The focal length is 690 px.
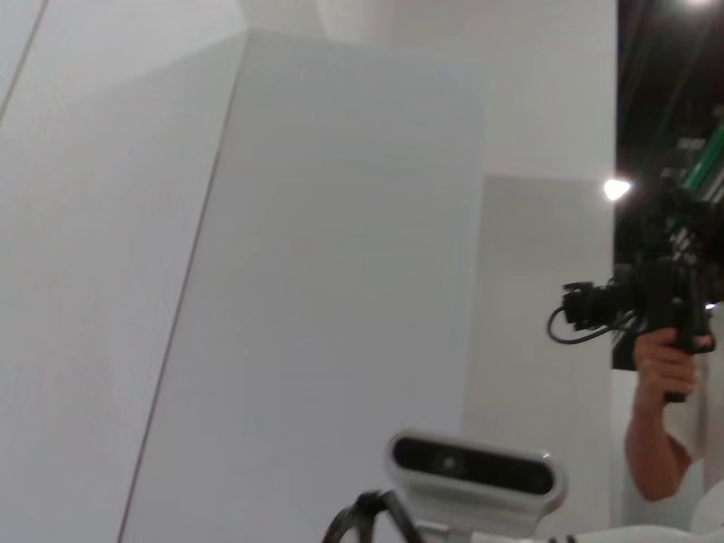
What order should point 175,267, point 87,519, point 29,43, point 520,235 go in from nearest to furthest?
point 29,43
point 87,519
point 175,267
point 520,235

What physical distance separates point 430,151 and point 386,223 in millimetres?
135

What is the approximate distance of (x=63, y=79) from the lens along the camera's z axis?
0.66 m

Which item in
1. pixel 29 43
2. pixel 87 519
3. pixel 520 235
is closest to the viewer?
pixel 29 43

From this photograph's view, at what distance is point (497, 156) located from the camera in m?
2.22

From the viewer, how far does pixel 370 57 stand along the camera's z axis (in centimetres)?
107.6

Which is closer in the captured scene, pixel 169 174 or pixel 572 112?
pixel 169 174

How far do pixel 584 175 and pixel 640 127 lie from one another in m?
3.30

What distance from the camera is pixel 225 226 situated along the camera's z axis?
970 mm

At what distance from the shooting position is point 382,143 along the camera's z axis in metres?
1.01

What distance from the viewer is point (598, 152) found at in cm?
215.8

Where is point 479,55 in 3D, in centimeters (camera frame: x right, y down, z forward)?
(43.0, -75.5, 239.0)

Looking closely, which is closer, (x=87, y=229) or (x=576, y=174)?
(x=87, y=229)

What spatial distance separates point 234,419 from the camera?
867 mm

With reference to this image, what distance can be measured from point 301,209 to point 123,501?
0.44 m

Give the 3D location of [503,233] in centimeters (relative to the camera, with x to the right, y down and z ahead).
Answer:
(45.7, -12.6, 210.8)

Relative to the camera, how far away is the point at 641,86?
4.64 m

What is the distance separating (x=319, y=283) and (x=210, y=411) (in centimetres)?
21.8

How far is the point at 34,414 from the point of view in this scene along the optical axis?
654 millimetres

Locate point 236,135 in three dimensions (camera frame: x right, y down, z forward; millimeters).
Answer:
(-175, -208, 1027)

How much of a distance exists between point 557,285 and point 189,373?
1382 millimetres

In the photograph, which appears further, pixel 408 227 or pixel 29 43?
pixel 408 227

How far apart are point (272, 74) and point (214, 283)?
0.35 meters
